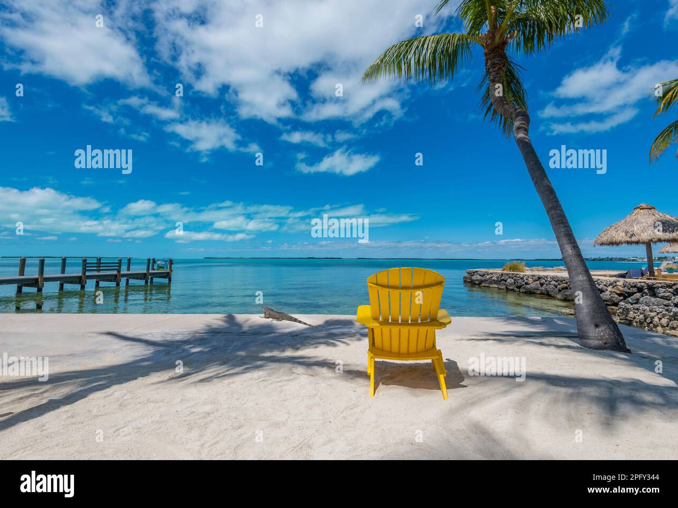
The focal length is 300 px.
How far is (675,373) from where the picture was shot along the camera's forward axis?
12.2ft

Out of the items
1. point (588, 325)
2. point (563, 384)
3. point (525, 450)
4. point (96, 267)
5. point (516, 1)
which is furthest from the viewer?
point (96, 267)

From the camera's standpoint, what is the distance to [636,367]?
391cm

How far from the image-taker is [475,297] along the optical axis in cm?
1907

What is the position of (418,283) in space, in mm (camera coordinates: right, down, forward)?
(908, 336, 3421)

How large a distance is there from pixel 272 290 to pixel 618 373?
19393 millimetres

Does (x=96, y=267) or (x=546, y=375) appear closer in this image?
(x=546, y=375)

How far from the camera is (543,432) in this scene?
7.70 ft

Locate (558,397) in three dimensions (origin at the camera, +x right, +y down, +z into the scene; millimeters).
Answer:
(2160, 1415, 2950)

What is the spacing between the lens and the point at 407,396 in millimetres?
3159

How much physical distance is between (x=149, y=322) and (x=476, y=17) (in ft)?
34.7

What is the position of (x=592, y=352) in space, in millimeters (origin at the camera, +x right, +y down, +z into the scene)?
(3924, 1529, 4649)

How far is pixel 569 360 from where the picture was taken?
4178 millimetres

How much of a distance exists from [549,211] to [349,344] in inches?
175

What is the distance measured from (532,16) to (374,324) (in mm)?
8260

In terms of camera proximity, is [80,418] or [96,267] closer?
[80,418]

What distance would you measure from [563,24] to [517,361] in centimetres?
732

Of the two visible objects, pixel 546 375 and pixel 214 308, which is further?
pixel 214 308

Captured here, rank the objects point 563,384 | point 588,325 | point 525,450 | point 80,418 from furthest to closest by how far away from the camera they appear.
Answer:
point 588,325 → point 563,384 → point 80,418 → point 525,450

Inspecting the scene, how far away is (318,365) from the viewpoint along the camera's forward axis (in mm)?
4210

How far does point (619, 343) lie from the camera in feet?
16.0

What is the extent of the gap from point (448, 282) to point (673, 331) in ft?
72.5

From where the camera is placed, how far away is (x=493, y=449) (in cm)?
215
